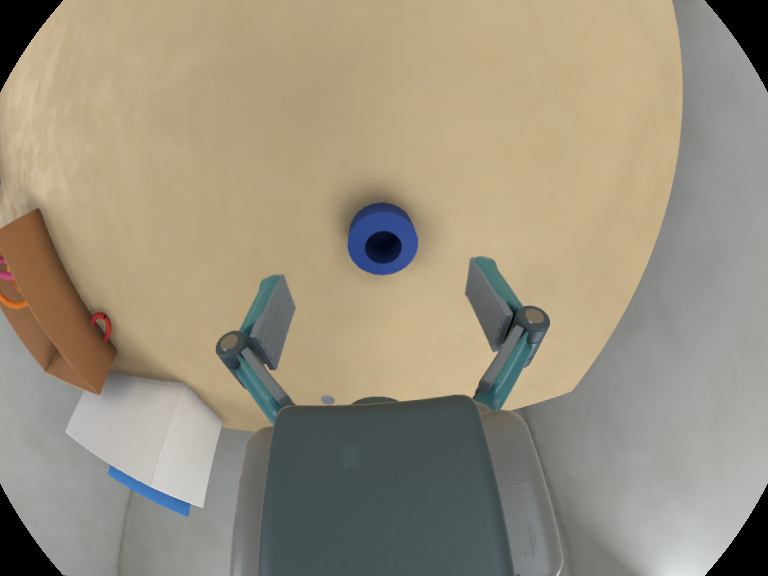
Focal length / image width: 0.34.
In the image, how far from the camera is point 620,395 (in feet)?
3.11

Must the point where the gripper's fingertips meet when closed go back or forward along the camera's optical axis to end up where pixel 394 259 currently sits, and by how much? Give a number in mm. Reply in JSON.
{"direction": "forward", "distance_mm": 122}

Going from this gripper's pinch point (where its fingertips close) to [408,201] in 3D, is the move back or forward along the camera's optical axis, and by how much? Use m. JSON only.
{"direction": "forward", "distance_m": 0.120}

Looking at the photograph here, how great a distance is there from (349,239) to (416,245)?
66 millimetres

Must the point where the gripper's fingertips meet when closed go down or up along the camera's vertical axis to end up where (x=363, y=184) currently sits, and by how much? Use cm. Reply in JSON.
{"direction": "up", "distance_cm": 10.0}

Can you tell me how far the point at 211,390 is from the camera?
45.8cm

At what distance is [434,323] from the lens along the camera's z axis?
0.36 m

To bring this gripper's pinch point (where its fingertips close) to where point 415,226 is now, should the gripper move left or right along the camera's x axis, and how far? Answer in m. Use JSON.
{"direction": "right", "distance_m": 0.037}

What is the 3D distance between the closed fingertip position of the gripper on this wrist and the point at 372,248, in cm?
14.8

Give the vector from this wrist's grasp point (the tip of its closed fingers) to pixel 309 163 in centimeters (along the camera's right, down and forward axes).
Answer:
(-6.9, -11.8, 8.9)

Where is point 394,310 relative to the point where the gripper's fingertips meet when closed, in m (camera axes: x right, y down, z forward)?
(0.017, 0.032, 0.207)

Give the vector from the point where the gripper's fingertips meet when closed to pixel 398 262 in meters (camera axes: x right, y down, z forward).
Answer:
(0.018, -0.023, 0.124)

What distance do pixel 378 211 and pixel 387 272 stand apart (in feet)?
0.22

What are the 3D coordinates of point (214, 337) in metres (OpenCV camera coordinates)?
(-0.278, 0.081, 0.358)

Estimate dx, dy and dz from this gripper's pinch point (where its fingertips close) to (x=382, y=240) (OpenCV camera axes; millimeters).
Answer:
(2, -48, 140)

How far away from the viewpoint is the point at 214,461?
6.016 feet

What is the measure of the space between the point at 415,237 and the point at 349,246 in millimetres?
65

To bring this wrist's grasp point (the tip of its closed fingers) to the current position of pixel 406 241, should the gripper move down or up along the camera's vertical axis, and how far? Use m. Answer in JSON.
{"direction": "up", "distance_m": 0.042}

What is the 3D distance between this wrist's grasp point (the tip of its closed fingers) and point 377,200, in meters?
0.15

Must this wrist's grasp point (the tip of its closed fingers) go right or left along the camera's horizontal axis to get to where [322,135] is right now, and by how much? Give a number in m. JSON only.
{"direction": "left", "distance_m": 0.055}
